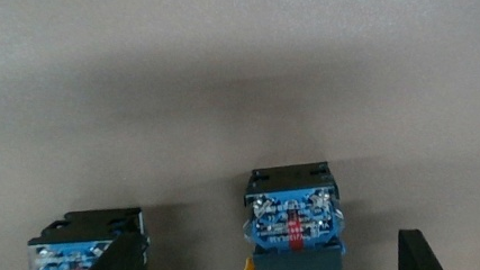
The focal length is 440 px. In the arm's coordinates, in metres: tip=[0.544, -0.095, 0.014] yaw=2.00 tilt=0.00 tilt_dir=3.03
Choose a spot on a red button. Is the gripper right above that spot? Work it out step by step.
Red button: at (295, 231)
Going straight down, the gripper lands at: (270, 239)
Gap right in the picture ~ 0.010 m
Gap up in the picture ~ 0.004 m
Picture right, in the arm's axes = (cos(yaw), sin(yaw)) = (cos(2.00), sin(2.00)) = (-0.416, 0.909)
Picture up, in the arm's axes = (-sin(yaw), cos(yaw)) = (-0.909, -0.416)
Move = gap right * picture right + gap up * picture up = 0.010 * (-0.416, 0.909) + 0.004 * (-0.909, -0.416) = (-0.008, 0.007) m
New position = tip + move = (0.544, -0.095) + (-0.008, 0.007) = (0.536, -0.088) m
Distance to move = sqrt((-0.008)**2 + 0.007**2) = 0.011 m
Lined up (within 0.02 m)? 0.011 < 0.02, so yes
